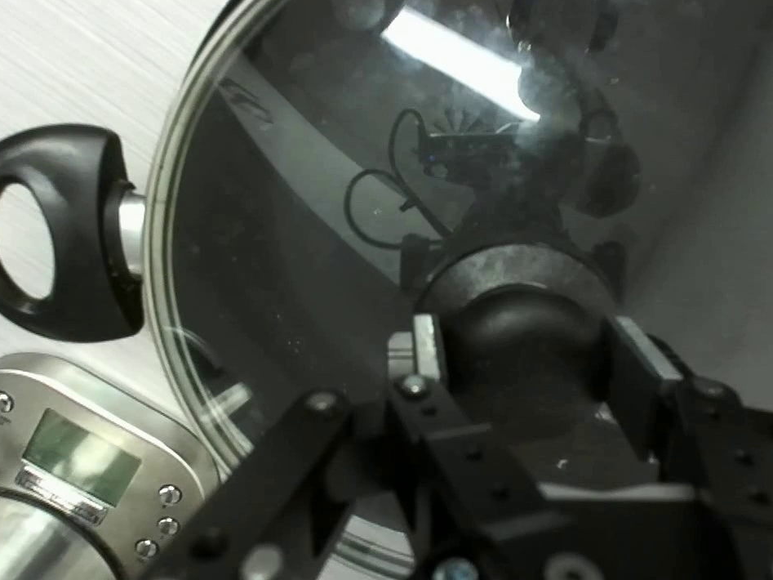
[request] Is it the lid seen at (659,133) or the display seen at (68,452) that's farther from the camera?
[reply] The display.
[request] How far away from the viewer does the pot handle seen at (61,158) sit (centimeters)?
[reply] 20.6 centimeters.
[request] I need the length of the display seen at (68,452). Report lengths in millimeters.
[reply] 61 millimeters.
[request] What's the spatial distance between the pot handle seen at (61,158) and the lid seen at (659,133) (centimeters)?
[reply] 19.8 centimeters.
